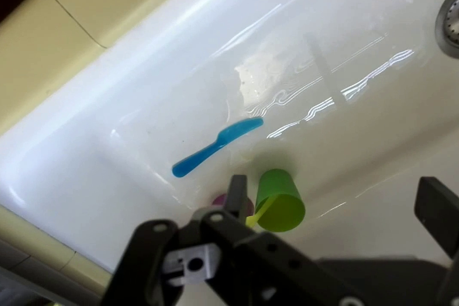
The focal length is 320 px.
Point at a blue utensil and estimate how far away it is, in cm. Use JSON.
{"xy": [246, 125], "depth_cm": 48.6}
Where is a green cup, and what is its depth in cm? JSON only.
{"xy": [282, 217], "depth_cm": 50.7}
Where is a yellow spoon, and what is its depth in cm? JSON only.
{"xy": [255, 217], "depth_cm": 46.6}
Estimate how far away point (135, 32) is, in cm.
24.5
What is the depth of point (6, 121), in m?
0.273
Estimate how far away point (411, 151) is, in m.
0.534
